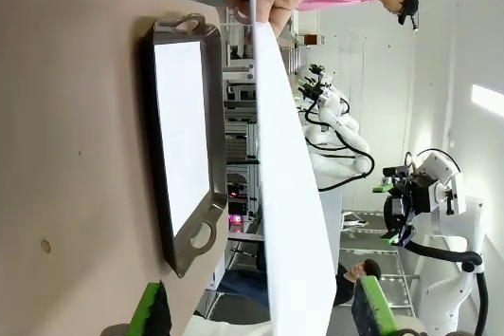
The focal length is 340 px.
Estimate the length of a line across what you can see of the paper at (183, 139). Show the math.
Actual span ~ 30.1 cm
Edges: (177, 43), (188, 217)
Span in pixels = sqrt((188 - 177)**2 + (217 - 43)**2) = 174 px
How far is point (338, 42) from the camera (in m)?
4.682
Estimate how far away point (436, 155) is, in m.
0.611
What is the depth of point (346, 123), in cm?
220.5
